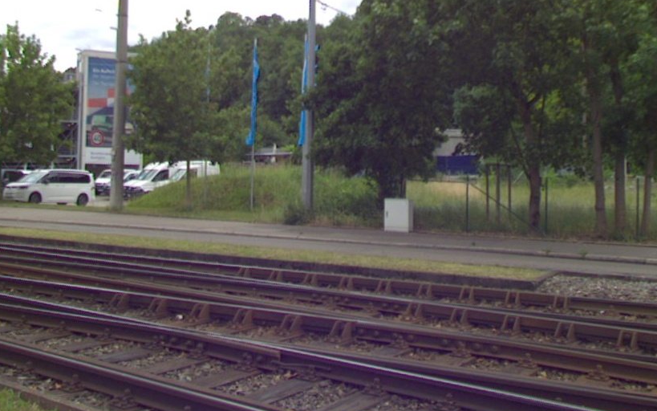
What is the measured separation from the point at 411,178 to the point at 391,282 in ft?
49.5

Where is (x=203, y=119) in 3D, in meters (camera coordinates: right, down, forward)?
(-4.80, -3.19, 30.23)

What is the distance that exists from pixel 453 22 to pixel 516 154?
4820mm

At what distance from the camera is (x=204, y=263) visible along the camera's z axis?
1419cm

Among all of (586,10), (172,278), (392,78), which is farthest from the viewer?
(392,78)

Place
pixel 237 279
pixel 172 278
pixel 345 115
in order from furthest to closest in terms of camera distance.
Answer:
pixel 345 115
pixel 237 279
pixel 172 278

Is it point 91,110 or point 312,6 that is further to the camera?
point 91,110

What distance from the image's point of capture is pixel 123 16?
31.0 m

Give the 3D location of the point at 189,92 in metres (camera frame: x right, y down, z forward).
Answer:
(-5.50, -4.33, 31.08)

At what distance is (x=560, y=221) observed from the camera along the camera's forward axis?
2293 cm

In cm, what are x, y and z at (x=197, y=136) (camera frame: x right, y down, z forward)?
(-491, -250, 2962)

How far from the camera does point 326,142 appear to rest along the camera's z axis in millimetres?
25328

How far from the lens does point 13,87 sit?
35.2 m

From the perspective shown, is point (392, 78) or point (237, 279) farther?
point (392, 78)

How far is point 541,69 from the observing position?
2568 centimetres

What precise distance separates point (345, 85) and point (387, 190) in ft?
12.4

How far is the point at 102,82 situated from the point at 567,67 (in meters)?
47.3

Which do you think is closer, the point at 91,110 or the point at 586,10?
the point at 586,10

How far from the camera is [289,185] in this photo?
113 ft

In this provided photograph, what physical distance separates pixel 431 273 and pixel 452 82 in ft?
35.9

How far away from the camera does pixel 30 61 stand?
36.4 meters

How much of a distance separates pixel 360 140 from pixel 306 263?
11843 mm

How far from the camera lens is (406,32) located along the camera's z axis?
21.9 meters
